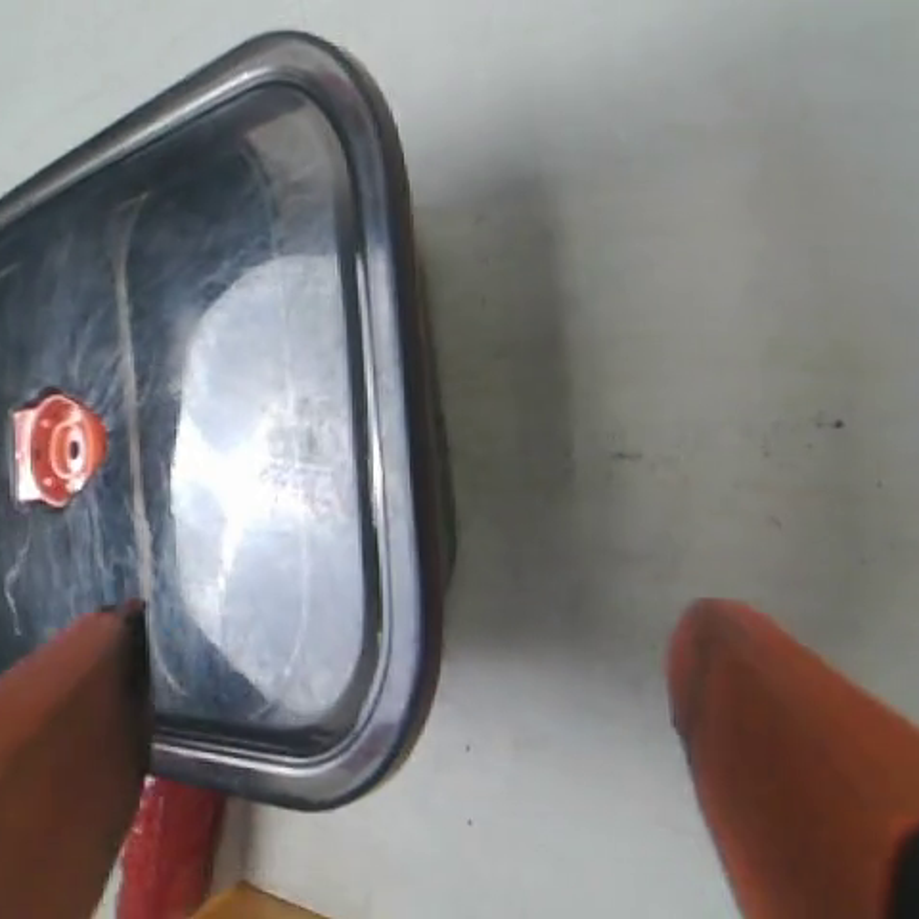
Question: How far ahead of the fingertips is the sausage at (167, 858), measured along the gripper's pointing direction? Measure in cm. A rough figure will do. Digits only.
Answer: 14

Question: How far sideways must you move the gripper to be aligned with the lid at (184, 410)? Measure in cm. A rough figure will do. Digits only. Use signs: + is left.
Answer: +5

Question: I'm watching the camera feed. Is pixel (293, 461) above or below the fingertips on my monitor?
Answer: above

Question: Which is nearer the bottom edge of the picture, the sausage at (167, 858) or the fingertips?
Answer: the sausage at (167, 858)

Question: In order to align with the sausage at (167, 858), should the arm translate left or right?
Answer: left

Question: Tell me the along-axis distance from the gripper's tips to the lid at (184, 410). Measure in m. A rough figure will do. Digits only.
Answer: 0.10

